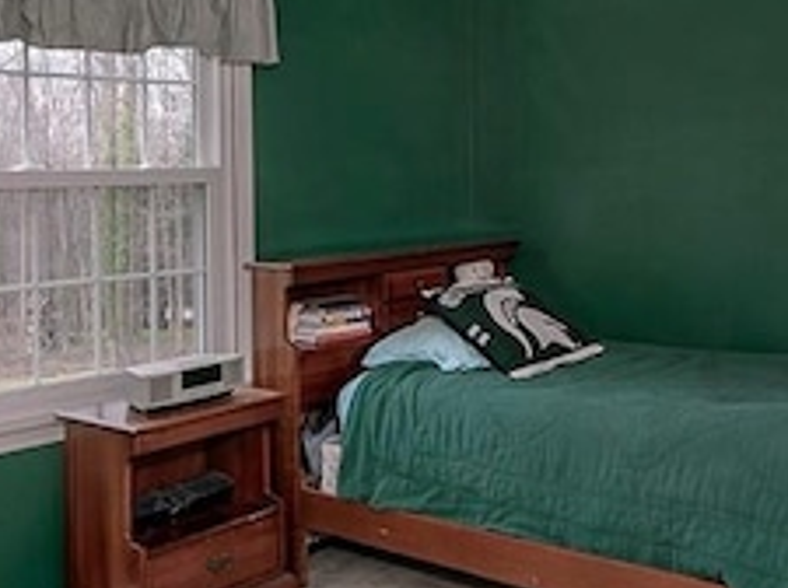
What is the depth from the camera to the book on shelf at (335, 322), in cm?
384.6
